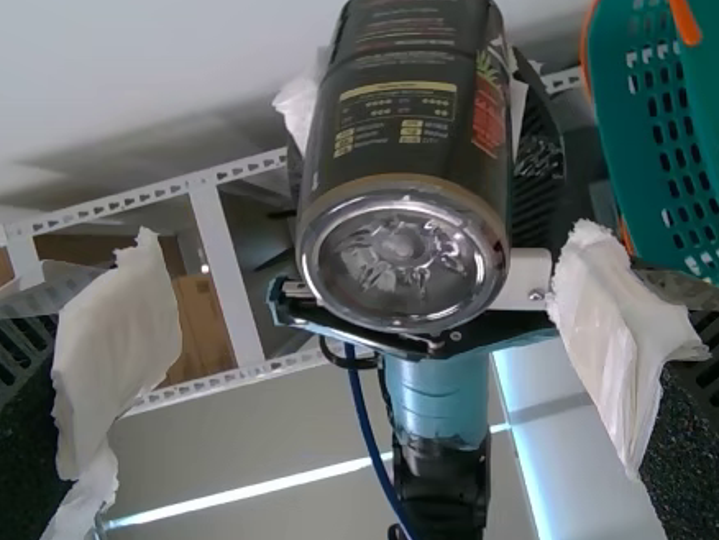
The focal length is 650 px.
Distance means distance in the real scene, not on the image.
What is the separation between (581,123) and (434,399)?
108.8 cm

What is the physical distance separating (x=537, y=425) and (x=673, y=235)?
2.01 metres

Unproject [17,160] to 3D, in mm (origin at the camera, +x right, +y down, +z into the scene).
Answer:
(-628, -202, 1229)

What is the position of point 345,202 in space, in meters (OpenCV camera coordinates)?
(-0.003, -0.018, 0.172)

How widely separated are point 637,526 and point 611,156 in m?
2.31

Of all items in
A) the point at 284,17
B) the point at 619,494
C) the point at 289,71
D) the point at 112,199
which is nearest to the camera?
the point at 284,17

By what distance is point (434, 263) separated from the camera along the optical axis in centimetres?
18.3

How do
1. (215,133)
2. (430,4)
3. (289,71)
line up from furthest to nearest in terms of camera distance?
(215,133), (289,71), (430,4)

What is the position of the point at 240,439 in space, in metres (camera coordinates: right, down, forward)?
(-0.481, 0.689, 2.660)

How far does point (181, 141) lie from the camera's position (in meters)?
1.37

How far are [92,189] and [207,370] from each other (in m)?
0.61

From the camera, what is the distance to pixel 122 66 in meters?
0.92

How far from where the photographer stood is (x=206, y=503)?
2674 millimetres

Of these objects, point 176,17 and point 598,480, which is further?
point 598,480

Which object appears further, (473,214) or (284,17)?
(284,17)

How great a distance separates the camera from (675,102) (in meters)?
0.72

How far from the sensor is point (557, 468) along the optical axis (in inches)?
102.36

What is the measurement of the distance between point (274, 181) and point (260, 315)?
26.8 cm

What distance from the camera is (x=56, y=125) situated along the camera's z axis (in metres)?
1.10

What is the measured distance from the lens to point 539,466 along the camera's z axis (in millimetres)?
2610

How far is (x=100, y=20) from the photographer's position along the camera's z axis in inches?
30.53

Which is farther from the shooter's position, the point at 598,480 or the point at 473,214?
the point at 598,480

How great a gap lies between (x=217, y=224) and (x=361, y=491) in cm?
172.1
